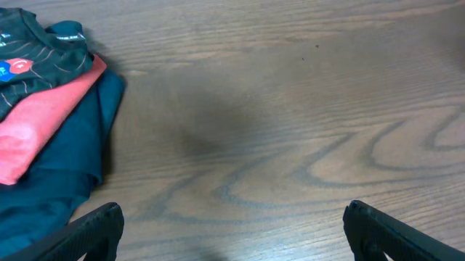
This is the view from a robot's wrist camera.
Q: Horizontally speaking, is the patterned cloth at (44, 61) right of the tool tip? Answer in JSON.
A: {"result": false}
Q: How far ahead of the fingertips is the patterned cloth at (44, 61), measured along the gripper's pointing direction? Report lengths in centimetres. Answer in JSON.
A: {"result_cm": 19.7}
